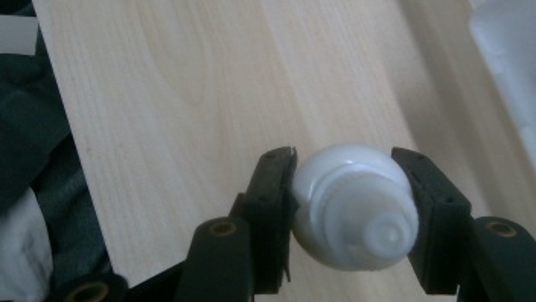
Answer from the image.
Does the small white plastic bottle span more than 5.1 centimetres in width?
no
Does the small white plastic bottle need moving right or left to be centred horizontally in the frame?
left
